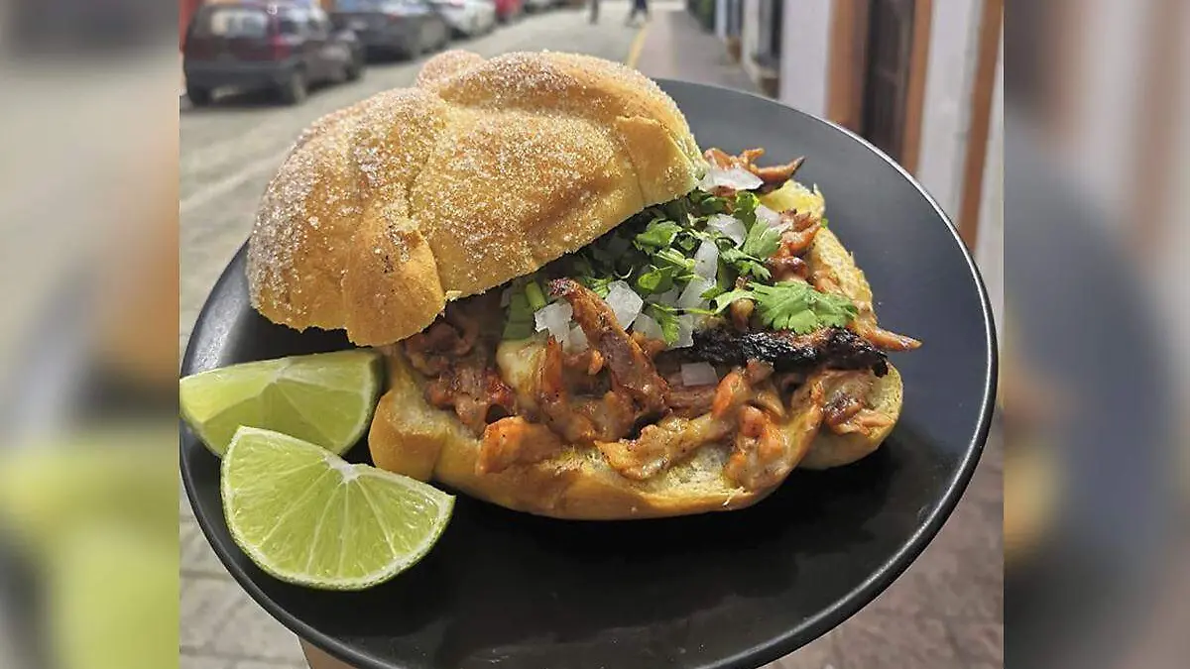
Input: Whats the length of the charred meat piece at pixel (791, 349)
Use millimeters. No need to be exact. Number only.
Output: 45
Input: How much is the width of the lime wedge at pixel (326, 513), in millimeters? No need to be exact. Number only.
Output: 28
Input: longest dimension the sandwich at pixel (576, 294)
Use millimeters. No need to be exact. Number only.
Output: 157
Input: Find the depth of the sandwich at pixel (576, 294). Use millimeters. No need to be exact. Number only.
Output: 260
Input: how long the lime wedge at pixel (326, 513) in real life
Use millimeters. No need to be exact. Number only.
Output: 47
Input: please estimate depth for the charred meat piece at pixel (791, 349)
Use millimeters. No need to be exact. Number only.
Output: 262
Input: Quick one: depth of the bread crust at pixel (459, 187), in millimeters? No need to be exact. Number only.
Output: 268
